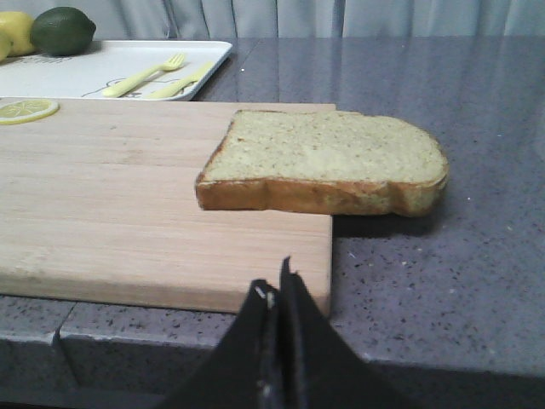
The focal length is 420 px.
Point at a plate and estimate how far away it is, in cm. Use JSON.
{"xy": [38, 76], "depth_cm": 53.7}
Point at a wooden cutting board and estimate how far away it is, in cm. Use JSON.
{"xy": [105, 225], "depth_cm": 23.2}
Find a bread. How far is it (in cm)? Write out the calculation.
Location: (334, 162)
Endpoints: (211, 157), (448, 167)
Span in pixels = sqrt((448 - 211)^2 + (167 - 157)^2) = 237 px
Actual span: about 14.1 cm
Distance = focal length * actual span / span in pixels = 420 * 14.1 / 237 = 25.0 cm
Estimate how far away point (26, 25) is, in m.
0.618
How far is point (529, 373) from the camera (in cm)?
16.5
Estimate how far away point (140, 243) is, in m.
0.218
